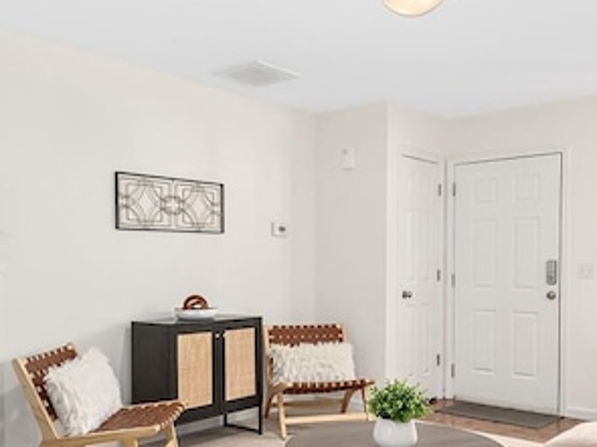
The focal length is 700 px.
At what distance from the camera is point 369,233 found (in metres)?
5.34

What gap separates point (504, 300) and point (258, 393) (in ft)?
7.32

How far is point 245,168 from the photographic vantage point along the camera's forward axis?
5228 mm

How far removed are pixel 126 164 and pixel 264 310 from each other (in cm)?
159

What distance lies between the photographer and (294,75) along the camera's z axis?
4607 millimetres

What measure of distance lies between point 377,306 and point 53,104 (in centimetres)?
265

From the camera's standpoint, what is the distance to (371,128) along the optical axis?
539 cm

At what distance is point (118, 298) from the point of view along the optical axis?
4369 millimetres

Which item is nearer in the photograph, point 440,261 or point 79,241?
point 79,241

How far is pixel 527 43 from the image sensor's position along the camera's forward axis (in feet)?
13.1

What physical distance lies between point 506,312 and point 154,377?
292 centimetres

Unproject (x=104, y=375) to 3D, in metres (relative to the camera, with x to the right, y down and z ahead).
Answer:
(-1.04, 0.82, 3.72)

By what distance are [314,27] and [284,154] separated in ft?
6.16

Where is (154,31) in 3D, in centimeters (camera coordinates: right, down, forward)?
(-76, -102, 385)

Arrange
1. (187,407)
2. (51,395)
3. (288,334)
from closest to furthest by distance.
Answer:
(51,395)
(187,407)
(288,334)

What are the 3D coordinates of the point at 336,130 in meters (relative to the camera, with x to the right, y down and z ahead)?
(0.31, -0.73, 5.63)

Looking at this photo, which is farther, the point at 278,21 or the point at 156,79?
the point at 156,79

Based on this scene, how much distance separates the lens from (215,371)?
4363 mm

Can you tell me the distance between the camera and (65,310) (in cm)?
407

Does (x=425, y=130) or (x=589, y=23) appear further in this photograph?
(x=425, y=130)

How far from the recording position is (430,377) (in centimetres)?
573

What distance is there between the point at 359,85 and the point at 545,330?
2380mm

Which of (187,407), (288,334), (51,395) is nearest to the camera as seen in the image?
(51,395)
